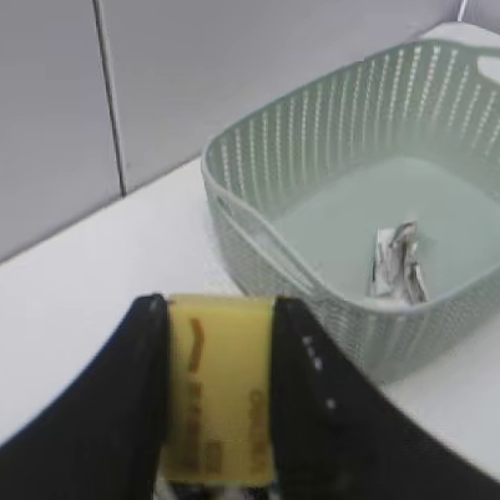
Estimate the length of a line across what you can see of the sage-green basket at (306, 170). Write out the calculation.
True size ≈ 15.8 cm
Edge pixels: (336, 71), (496, 311)
Size in pixels = √((496 − 336)² + (311 − 71)²) = 288 px
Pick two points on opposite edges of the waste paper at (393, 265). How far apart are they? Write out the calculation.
True size ≈ 2.5 cm
Edge pixels: (372, 269), (417, 262)
Size in pixels = √((417 − 372)² + (269 − 262)²) = 46 px
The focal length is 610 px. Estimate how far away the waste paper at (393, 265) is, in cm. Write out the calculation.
Distance from the camera = focal length × true size ÷ size in pixels = 610 × 2.5 ÷ 46 = 33.2 cm
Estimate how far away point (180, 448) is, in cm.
10.7
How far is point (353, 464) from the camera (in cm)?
6.7
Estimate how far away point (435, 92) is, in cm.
40.4
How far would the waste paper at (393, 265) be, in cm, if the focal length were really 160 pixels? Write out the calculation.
Distance from the camera = focal length × true size ÷ size in pixels = 160 × 2.5 ÷ 46 = 8.7 cm
